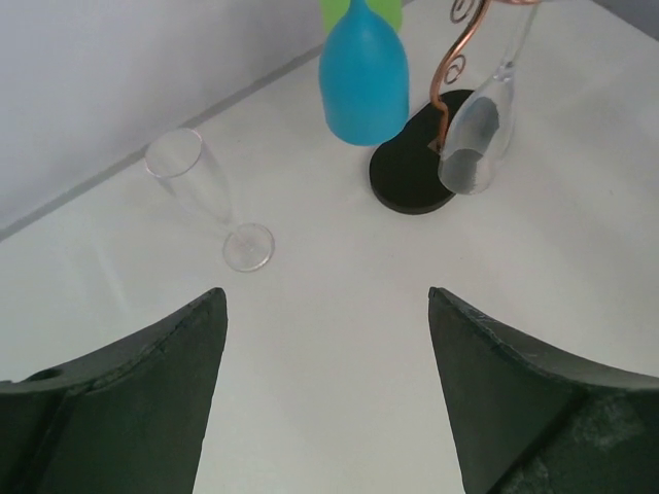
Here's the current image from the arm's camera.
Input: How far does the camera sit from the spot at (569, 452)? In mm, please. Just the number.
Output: 63
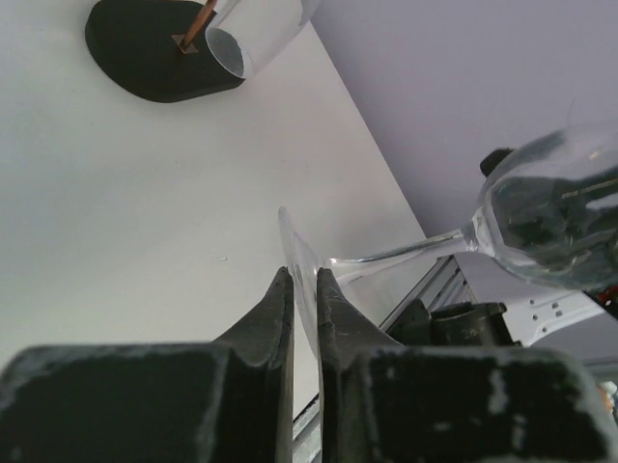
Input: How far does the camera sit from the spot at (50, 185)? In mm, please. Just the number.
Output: 302
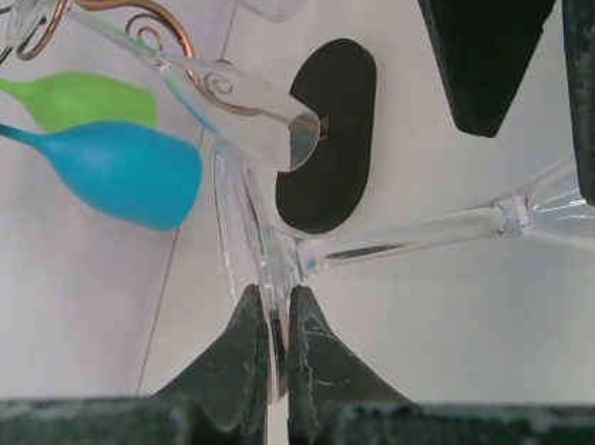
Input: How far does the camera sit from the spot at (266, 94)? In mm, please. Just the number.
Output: 397
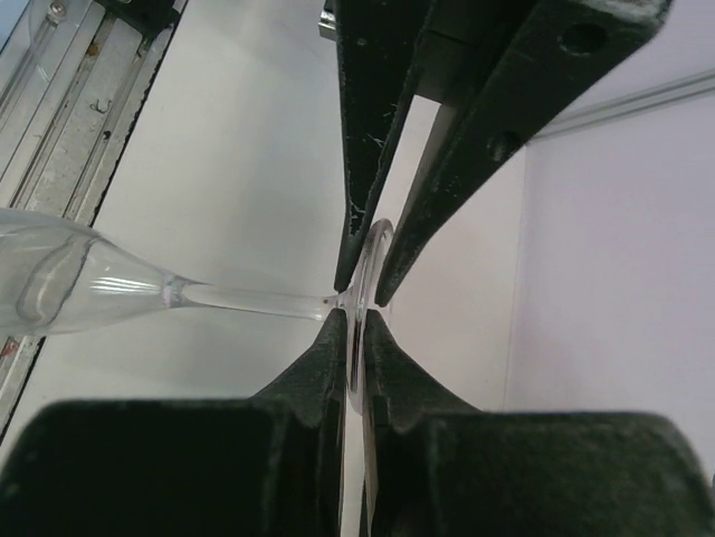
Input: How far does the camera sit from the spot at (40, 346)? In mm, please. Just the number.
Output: 303
